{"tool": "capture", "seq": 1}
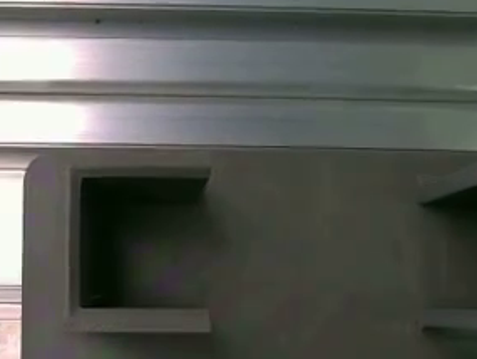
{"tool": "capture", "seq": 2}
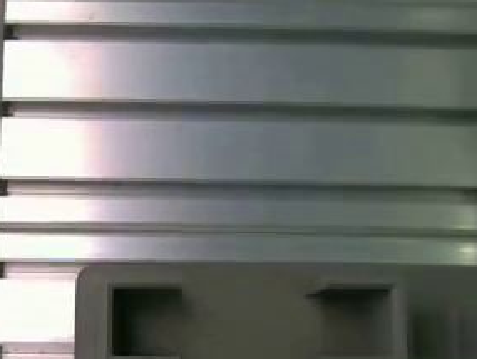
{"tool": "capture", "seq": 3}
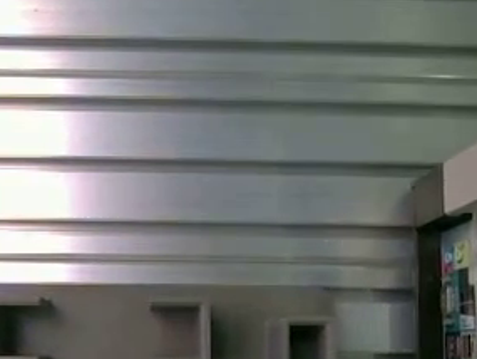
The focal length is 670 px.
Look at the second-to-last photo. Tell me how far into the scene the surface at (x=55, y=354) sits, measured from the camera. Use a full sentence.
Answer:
The surface at (x=55, y=354) is at a depth of 29.8 centimetres.
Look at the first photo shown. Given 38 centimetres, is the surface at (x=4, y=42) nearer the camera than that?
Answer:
yes
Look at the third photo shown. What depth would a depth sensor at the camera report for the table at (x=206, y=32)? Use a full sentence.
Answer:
The table at (x=206, y=32) sits 44.6 centimetres from the camera.
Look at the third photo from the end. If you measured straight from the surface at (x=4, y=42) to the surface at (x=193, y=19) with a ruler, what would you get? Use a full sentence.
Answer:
As the crow flies, the surface at (x=4, y=42) to the surface at (x=193, y=19) is 5.4 centimetres.
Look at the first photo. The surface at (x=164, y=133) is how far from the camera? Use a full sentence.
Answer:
The surface at (x=164, y=133) has a depth from the camera of 19.0 centimetres.
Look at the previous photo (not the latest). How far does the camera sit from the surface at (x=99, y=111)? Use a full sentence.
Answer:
The surface at (x=99, y=111) has a depth from the camera of 33.0 centimetres.
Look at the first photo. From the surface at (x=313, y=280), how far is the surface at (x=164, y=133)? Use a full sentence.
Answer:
The vector from the surface at (x=313, y=280) to the surface at (x=164, y=133) has a length of 5.8 centimetres.
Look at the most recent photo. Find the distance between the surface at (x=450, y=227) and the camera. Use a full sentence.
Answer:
Seen from the camera, the surface at (x=450, y=227) lies at a depth of 40.0 centimetres.
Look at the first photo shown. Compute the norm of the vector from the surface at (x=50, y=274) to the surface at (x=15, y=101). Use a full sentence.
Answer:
The distance from the surface at (x=50, y=274) to the surface at (x=15, y=101) is 5.1 centimetres.
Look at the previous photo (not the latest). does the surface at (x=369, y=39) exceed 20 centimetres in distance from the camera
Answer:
yes
